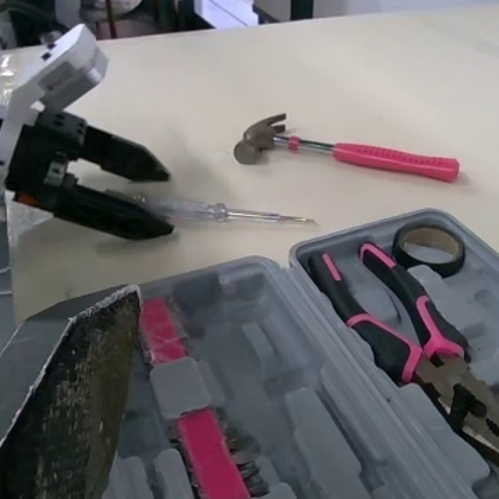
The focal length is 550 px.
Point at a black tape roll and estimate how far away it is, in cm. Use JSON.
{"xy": [428, 234], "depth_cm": 34.9}
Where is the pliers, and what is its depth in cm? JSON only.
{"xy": [434, 363], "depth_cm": 26.7}
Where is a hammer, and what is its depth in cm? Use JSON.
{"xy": [264, 135], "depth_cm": 45.8}
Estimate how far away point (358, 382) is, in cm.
25.0
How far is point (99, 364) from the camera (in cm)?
8.1
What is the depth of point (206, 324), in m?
0.29
